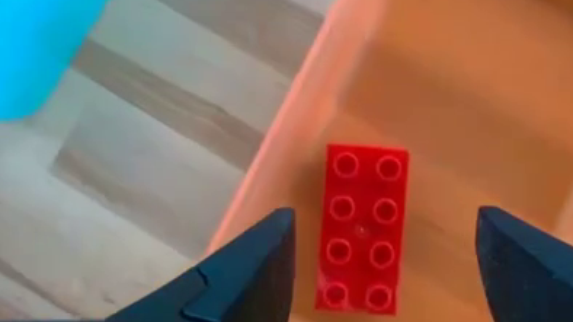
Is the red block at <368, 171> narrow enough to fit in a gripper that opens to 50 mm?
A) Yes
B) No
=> A
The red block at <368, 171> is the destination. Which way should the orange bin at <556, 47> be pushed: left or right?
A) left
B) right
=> A
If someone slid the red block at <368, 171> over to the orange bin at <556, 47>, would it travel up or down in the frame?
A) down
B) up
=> B
